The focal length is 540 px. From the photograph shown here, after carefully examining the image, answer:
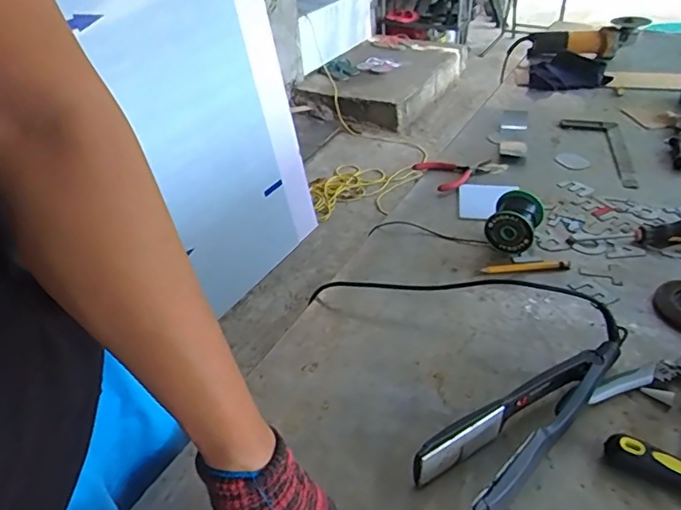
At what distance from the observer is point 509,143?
3.445 feet

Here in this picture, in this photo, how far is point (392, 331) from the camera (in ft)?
2.251

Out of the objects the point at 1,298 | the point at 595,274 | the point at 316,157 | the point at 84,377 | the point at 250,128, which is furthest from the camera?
the point at 316,157

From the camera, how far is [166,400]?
0.345m

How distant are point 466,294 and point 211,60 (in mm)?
1323

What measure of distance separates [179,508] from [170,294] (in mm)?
294

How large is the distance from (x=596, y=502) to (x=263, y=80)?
5.357 ft

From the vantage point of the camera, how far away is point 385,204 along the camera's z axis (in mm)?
2402

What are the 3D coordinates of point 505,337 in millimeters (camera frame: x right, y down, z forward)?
(205, 103, 675)

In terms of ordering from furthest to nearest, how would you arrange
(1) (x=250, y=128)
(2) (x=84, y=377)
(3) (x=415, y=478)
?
(1) (x=250, y=128) → (3) (x=415, y=478) → (2) (x=84, y=377)

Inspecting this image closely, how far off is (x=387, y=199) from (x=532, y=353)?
182.6cm

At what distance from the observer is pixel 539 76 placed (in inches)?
52.88

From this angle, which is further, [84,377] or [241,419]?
[84,377]

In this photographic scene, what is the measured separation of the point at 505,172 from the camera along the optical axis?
995 millimetres

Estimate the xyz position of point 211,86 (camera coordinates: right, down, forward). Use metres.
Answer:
(-0.416, -0.544, 1.749)

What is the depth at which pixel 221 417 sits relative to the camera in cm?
34.7

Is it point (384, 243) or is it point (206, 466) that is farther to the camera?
point (384, 243)

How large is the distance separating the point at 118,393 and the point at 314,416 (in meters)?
0.200

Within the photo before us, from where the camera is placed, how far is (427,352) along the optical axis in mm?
654

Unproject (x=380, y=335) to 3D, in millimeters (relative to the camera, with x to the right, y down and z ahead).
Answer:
(50, 101, 678)

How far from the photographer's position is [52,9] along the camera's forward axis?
0.263 meters

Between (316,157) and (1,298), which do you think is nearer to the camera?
(1,298)

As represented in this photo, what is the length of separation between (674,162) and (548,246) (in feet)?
1.281
